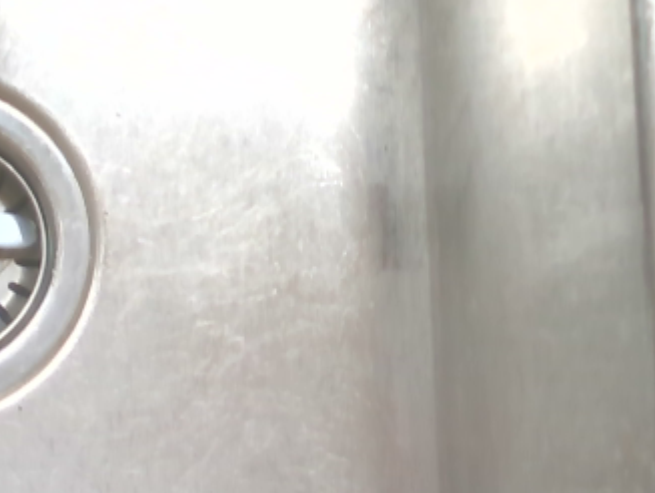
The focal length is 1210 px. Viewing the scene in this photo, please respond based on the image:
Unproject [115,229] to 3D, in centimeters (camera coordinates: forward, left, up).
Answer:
(41.1, 7.3, 0.6)

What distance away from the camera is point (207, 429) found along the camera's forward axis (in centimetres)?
41.0

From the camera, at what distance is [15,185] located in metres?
0.414

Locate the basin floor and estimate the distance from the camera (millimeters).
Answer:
[243, 373], 412 millimeters

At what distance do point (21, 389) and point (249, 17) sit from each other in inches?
5.91

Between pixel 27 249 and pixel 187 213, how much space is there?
0.057 meters

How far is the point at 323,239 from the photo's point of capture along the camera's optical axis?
16.43 inches

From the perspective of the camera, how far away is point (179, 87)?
41.6 cm

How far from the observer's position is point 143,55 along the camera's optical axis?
416 mm

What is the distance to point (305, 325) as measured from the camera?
415 mm

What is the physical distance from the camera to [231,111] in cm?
41.8

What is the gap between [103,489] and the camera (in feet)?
1.329

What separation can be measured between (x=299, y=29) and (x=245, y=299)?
9.6cm

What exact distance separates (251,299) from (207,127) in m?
0.061

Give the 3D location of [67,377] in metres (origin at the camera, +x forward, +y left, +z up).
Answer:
(0.406, 0.088, -0.045)
